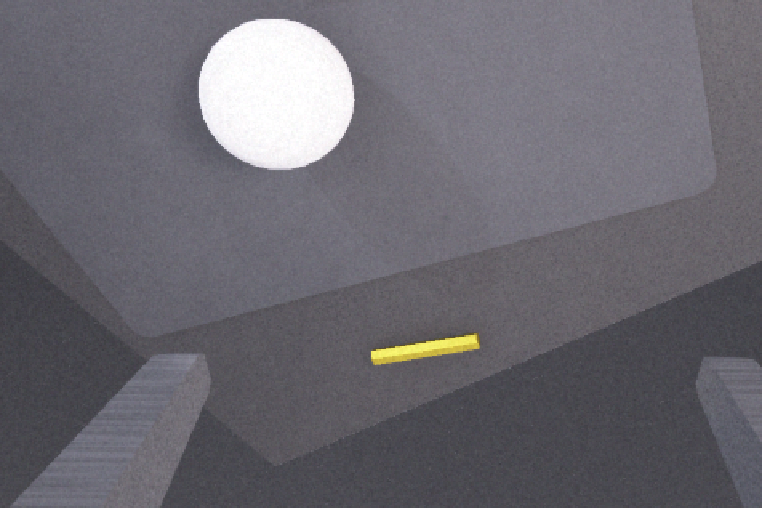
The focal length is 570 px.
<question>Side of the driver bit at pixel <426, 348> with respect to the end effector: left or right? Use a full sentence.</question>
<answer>The driver bit at pixel <426, 348> is positioned to the gripper's left.</answer>
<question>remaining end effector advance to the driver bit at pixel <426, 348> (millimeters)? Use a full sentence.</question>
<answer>Looking down the gripper's axis, the fingertips are behind the driver bit at pixel <426, 348> by 166 mm.</answer>
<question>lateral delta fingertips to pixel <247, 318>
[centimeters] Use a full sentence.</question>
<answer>Relative to the jaws, the side-to-side position of pixel <247, 318> is 11.5 cm left.</answer>
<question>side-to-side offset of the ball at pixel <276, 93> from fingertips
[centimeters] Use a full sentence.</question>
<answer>Measured sideways from the fingers, the position of the ball at pixel <276, 93> is 6.0 cm left.</answer>
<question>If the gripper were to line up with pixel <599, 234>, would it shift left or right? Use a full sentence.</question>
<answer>Pixel <599, 234> is positioned to the gripper's right.</answer>
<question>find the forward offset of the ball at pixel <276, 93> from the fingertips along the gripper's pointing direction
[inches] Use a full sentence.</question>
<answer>The forward distance from the fingertips along the gripper's pointing direction to the ball at pixel <276, 93> is 4.5 in.</answer>
